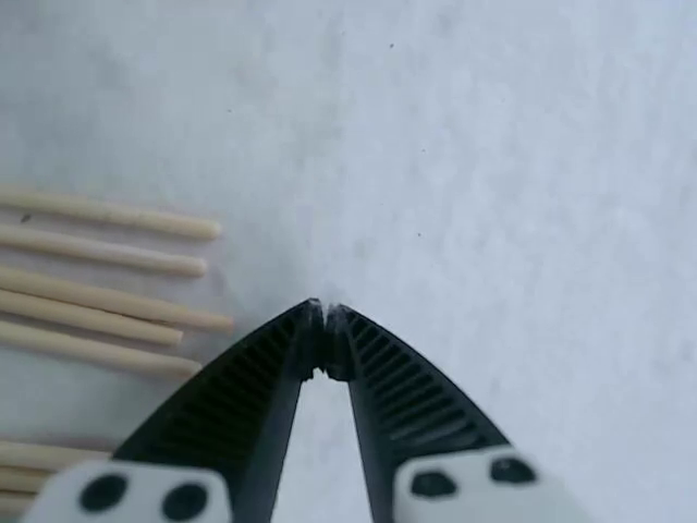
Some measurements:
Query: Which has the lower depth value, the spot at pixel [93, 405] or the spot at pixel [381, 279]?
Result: the spot at pixel [93, 405]
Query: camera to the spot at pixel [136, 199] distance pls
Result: ~13.0 cm
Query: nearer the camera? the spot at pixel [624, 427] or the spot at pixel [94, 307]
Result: the spot at pixel [94, 307]
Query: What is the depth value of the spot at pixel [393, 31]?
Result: ~15.2 cm
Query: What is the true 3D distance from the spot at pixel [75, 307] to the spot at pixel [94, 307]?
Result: ~0.4 cm
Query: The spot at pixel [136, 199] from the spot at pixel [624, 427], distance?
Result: ~16.5 cm
